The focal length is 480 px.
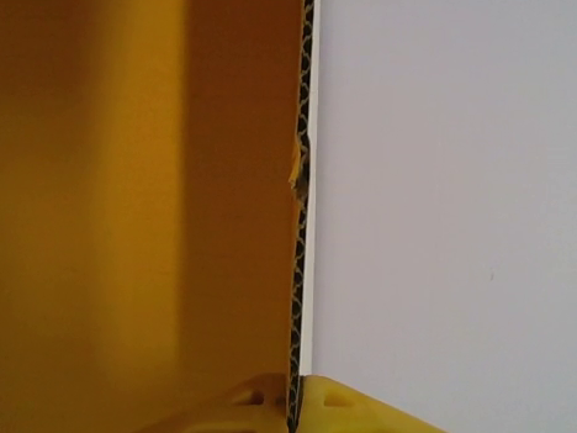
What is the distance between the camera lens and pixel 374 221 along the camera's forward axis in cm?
48.2

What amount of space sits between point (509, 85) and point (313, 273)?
0.853ft

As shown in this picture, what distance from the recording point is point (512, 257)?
44.1cm

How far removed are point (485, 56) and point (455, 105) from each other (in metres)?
0.049

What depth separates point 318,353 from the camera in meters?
0.524

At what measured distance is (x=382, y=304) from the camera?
1.611 feet

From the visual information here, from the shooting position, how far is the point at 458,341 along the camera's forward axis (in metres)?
0.469

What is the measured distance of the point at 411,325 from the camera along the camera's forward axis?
484mm

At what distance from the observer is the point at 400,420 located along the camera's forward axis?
0.236ft

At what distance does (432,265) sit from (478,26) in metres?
0.223

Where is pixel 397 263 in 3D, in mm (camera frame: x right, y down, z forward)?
(109, 47, 480)

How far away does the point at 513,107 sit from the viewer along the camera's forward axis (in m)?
0.424

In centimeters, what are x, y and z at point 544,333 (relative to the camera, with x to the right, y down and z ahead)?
(23.8, 10.9, 44.1)

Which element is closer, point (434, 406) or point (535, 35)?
point (535, 35)

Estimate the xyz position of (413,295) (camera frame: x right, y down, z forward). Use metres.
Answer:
(0.125, 0.079, 0.479)

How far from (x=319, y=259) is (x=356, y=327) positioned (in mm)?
81

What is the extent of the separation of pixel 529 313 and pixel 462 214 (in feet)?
0.365

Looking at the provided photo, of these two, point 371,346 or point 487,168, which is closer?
point 487,168

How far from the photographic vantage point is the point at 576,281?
0.426 metres

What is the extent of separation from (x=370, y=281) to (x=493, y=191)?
14.8 centimetres
